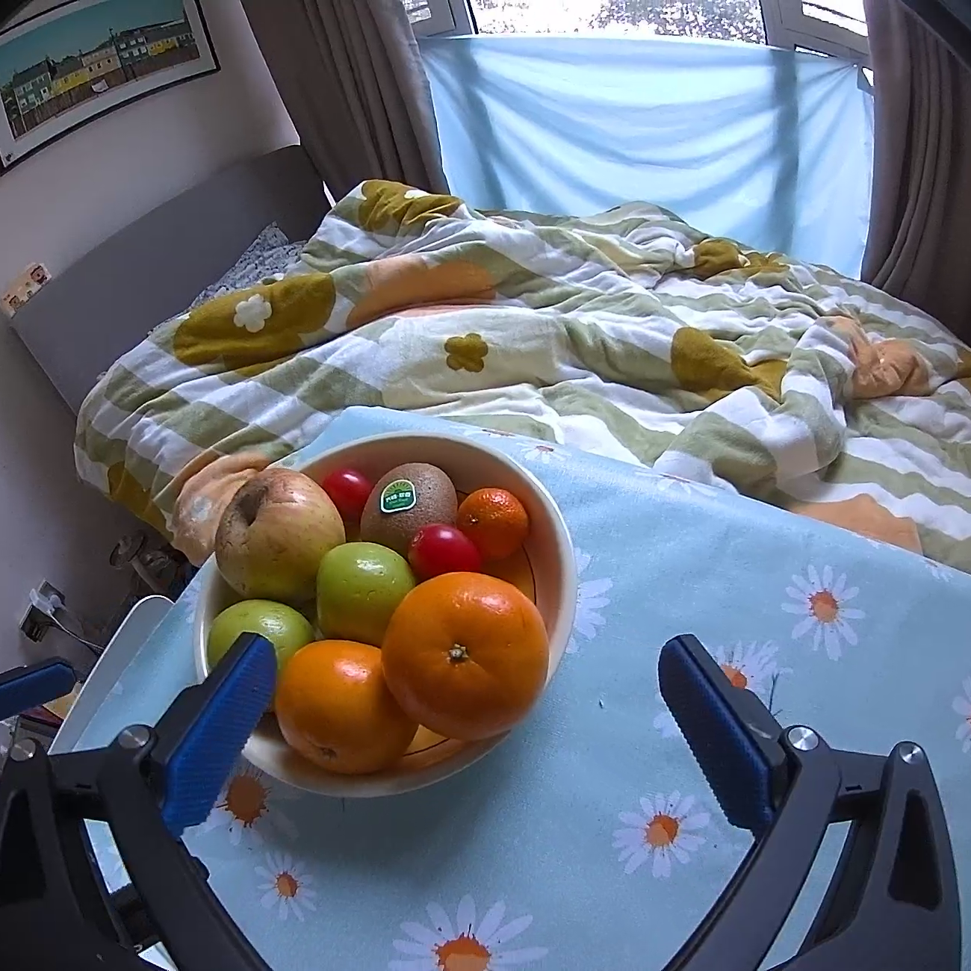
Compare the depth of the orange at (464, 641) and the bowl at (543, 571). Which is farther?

The bowl.

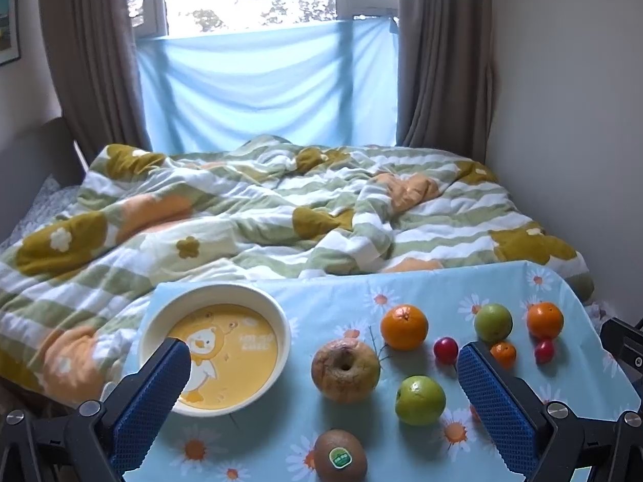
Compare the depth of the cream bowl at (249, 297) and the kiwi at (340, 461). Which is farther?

The cream bowl.

